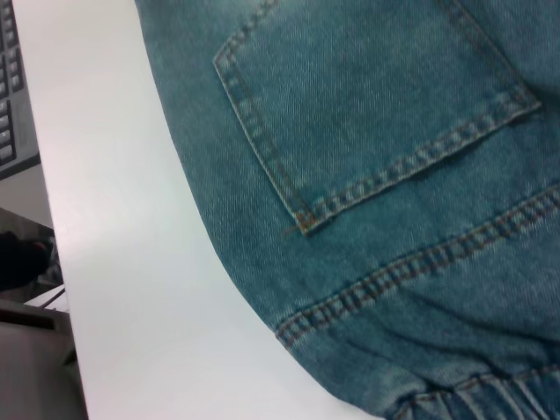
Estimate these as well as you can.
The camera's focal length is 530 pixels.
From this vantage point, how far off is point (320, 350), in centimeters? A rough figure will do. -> 23cm or so.
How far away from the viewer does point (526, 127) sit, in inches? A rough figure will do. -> Maybe 9in.
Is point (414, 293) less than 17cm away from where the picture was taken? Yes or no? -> No.
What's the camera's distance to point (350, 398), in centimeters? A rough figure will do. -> The camera is 22cm from point (350, 398).
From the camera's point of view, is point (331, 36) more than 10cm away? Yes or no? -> Yes.
